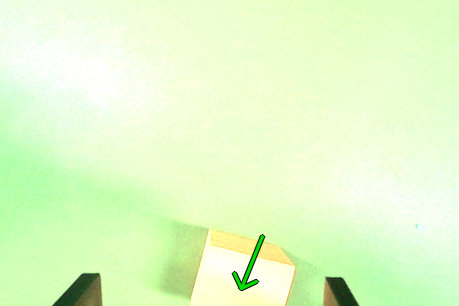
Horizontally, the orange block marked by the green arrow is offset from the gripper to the right.
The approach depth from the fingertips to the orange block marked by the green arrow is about 3.4 inches.
